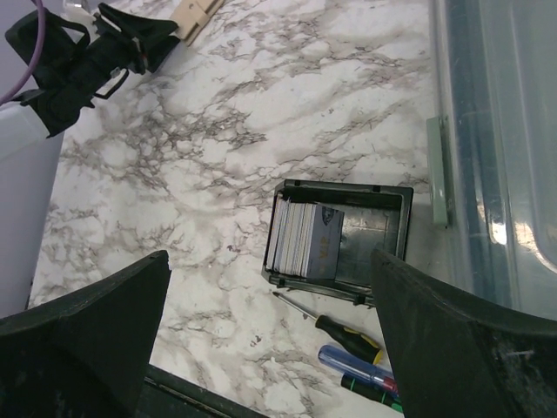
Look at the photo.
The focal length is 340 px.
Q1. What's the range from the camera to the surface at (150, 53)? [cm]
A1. ~60.8 centimeters.

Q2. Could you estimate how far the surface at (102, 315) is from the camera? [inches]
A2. ~3.7 inches.

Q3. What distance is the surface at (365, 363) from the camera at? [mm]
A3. ~386 millimeters.

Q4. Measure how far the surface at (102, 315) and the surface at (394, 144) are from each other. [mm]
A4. ~395 millimeters.

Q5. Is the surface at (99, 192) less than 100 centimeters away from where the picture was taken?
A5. Yep.

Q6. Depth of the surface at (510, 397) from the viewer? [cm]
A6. ~6.0 centimeters.

